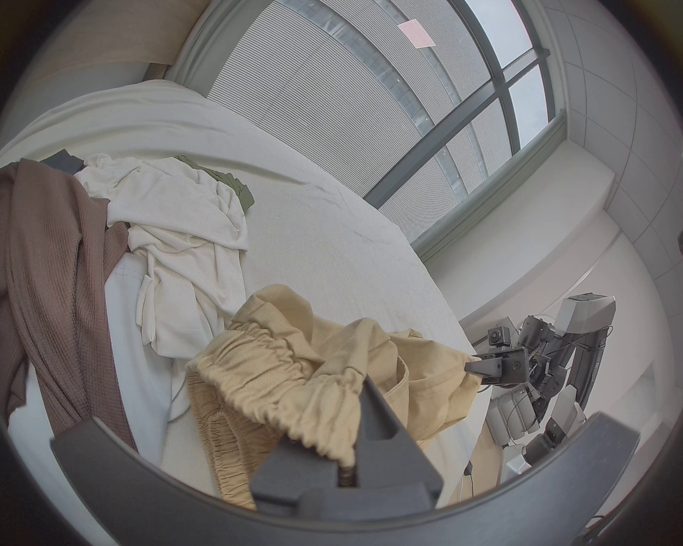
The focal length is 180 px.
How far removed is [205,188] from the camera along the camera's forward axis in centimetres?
20.0

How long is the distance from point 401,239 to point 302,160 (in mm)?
838

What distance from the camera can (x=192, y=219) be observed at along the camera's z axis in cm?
15.9

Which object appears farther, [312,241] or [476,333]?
[476,333]

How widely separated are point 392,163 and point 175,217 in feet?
5.039

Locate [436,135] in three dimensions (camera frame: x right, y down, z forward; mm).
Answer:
(724, -1042, 1090)

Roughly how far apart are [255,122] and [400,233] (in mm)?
1283

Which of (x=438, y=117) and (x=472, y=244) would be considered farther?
(x=472, y=244)

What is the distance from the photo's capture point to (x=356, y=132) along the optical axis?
41.41 inches

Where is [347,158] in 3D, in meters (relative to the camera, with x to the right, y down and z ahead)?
(0.050, -0.818, 1.186)

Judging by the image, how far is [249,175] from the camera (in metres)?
0.386

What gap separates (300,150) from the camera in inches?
41.25

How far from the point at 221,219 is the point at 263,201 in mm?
184

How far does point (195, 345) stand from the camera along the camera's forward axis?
0.390 ft

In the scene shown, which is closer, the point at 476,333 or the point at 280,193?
the point at 280,193

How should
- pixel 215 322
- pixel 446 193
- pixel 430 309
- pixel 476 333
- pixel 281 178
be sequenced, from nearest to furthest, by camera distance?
pixel 215 322 < pixel 281 178 < pixel 430 309 < pixel 446 193 < pixel 476 333

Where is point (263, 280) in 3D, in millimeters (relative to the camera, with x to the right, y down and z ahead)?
(-107, 11, 242)

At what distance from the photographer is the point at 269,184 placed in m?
0.420

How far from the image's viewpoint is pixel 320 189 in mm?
684

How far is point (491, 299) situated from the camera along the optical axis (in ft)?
5.111

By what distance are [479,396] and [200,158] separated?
3.720ft

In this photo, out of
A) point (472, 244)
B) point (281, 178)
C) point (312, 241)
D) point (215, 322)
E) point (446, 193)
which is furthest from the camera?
point (472, 244)

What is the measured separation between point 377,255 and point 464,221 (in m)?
1.647
